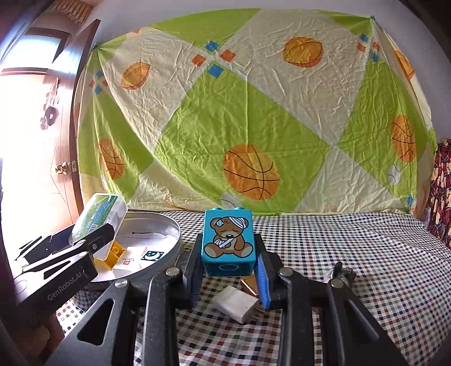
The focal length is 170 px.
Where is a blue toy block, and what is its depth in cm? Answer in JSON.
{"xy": [227, 240], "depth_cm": 10.1}
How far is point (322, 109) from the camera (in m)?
0.385
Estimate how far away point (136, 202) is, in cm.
56.8
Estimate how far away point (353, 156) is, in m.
0.397
